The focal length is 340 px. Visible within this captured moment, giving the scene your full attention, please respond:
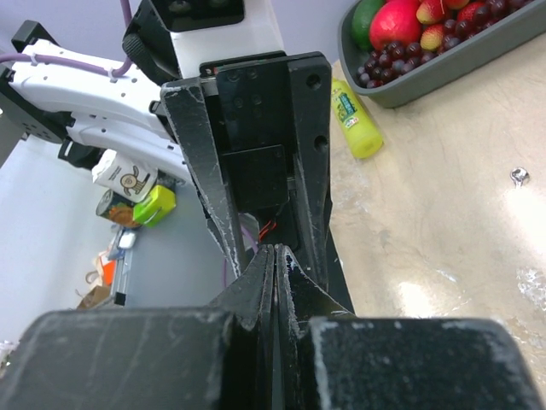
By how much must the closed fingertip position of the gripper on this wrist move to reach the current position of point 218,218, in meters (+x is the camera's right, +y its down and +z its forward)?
(-0.031, -0.014, 0.028)

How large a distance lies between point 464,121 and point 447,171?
7.3cm

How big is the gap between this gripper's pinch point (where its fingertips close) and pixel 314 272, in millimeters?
38

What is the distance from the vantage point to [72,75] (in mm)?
346

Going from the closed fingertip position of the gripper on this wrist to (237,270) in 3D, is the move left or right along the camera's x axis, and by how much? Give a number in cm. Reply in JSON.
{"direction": "left", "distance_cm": 2.1}

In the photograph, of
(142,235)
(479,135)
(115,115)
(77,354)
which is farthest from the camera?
(142,235)

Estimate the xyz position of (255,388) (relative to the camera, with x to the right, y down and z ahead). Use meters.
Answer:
(-0.004, 0.032, 0.061)

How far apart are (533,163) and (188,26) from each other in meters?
0.376

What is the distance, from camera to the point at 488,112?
416mm

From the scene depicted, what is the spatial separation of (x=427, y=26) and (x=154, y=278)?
0.700 metres

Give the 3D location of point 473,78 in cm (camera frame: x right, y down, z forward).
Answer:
(26.3, -17.9, 44.9)

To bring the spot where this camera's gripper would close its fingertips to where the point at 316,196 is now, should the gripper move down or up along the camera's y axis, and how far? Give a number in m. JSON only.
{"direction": "up", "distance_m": 0.025}

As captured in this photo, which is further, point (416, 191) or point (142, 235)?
point (142, 235)

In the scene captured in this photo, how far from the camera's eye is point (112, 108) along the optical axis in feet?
1.149

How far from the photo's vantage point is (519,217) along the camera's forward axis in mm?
347

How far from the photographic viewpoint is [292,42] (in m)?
0.656

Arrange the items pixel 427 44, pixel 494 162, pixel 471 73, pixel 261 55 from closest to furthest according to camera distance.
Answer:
pixel 261 55
pixel 494 162
pixel 471 73
pixel 427 44

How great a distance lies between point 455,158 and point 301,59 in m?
0.324

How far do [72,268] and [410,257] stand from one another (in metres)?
2.547

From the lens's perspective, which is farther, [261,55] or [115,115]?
[115,115]

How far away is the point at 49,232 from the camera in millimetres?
2319

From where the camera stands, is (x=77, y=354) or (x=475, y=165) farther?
(x=475, y=165)

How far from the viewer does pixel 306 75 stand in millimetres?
168

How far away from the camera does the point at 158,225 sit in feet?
2.761

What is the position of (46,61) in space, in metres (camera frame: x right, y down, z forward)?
(-0.245, -0.157, 0.348)

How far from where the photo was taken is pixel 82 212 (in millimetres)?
2534

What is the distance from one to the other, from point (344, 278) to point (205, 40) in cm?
35.4
